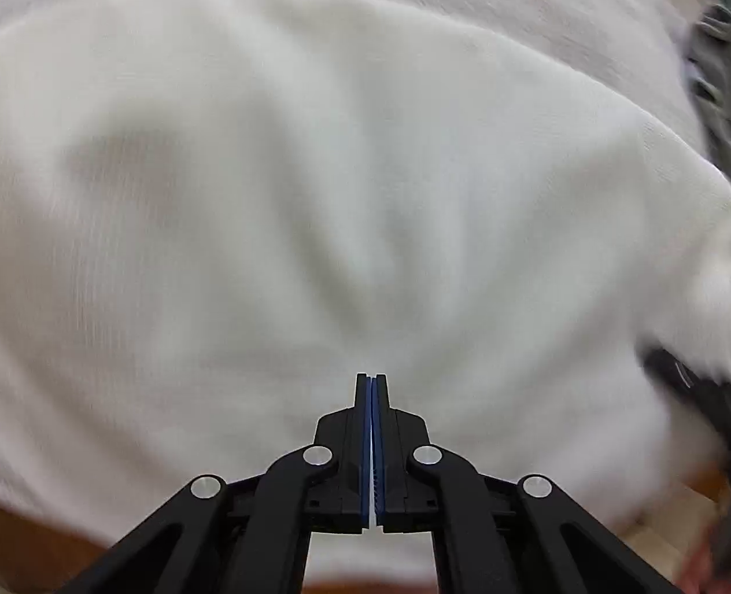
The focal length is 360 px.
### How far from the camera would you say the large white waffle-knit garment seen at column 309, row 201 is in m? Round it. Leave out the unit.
0.18

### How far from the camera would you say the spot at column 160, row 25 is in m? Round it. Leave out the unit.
0.14

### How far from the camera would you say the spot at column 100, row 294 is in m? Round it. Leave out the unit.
0.16

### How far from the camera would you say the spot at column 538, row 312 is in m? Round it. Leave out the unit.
0.23

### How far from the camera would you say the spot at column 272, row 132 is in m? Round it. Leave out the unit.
0.17

